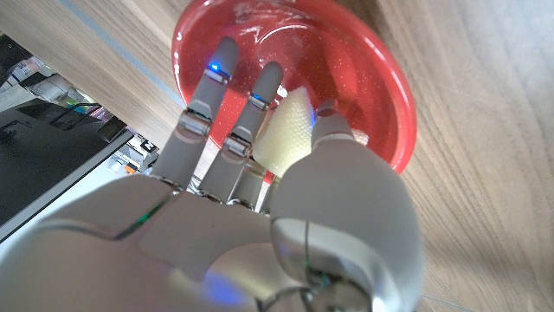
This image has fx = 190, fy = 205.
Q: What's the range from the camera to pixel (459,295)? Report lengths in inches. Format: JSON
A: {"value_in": 13.9}
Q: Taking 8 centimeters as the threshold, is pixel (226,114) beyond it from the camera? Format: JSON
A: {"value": true}
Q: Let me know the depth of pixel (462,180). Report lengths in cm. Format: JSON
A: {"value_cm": 16.1}
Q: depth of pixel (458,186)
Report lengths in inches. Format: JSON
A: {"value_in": 6.6}
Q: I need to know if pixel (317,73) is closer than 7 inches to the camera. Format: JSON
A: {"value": true}
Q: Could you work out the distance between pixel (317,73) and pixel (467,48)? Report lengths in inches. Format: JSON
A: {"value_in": 3.2}
